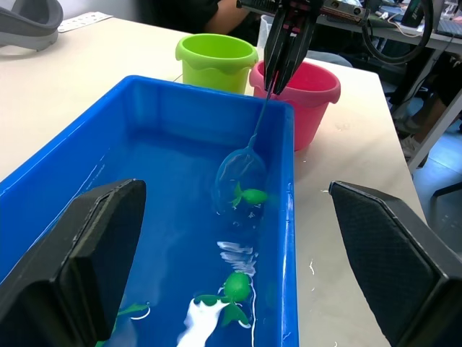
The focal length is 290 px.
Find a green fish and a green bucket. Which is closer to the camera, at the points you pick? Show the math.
Green fish: pixel (254, 196), depth: about 26.0 cm
Green bucket: pixel (219, 61), depth: about 33.8 cm
Compare the depths: 26.0 < 33.8
Closer: green fish
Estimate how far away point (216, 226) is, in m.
0.244
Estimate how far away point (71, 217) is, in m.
0.065
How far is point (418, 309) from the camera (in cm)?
6.0
